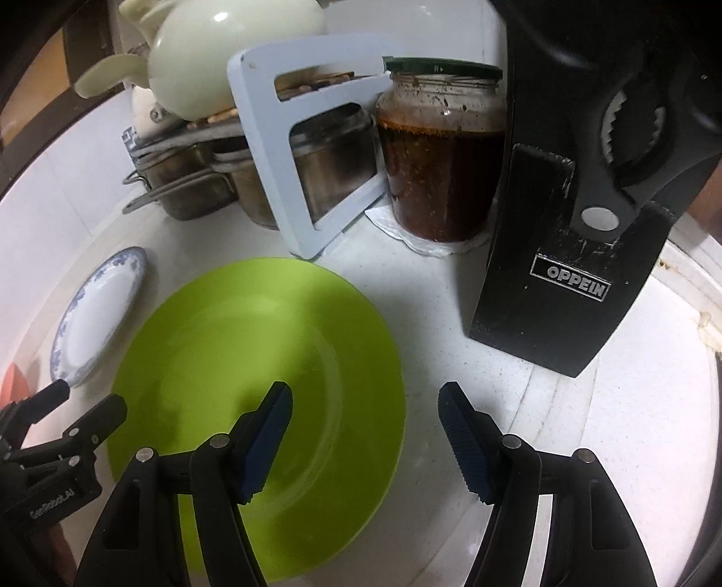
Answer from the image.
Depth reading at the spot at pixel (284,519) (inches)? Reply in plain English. The z-distance from the camera to the spot at pixel (284,519) is 4.1 in.
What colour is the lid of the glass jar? The jar's lid is dark green.
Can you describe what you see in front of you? A large round plate sits on a white surface just beyond my gripper's fingers, with a small oval dish to its left. Behind them are metal pots, a pale teapot-like vessel, a light-coloured plastic frame and a glass jar of dark reddish-brown contents. A tall black block stands on the right.
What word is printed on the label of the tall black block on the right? OPPEIN
